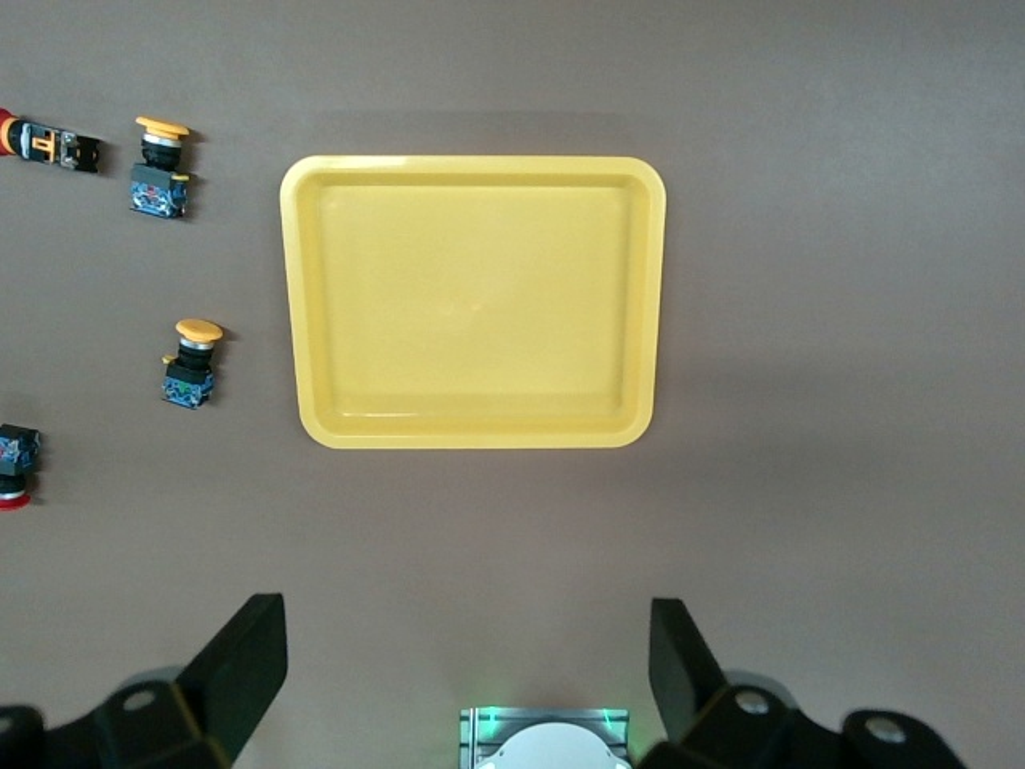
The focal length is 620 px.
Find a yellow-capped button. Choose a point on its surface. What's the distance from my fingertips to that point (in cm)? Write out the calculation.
Where the fingertips would meet: at (475, 612), depth ≈ 16.4 cm
Yellow-capped button: at (200, 332), depth ≈ 56.3 cm
Forward = object depth - fingertip depth = 56.3 - 16.4 = 39.9 cm
Right of the fingertips ≈ -27.7 cm
Down from the fingertips ≈ -11.0 cm
Straight-line distance = sqrt(forward^2 + right^2 + down^2) = sqrt(39.9^2 + (-27.7)^2 + (-11.0)^2) = 49.8 cm
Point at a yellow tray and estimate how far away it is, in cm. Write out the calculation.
Position in the image: (474, 295)
Edges: (290, 301), (657, 301)
Span in pixels = 657 - 290 = 367 px
Real span ≈ 33.0 cm
Depth = focal length * real span / span in pixels = 620 * 33.0 / 367 = 55.7 cm
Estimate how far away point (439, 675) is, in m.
0.696
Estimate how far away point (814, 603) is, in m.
0.681
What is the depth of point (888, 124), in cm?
54.9
